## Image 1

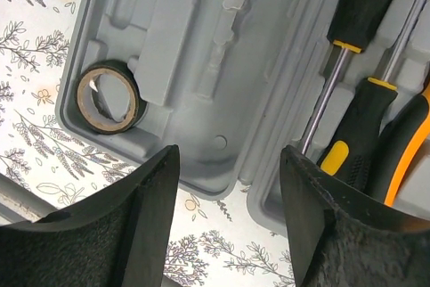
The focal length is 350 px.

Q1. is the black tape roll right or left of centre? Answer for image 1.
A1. Left.

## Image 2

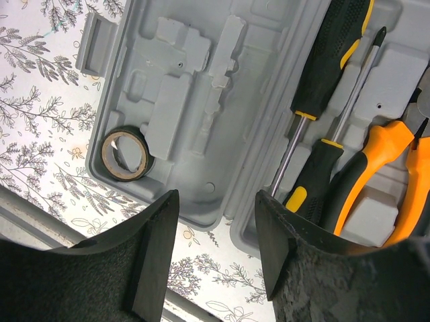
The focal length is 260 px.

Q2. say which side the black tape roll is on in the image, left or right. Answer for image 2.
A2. Left.

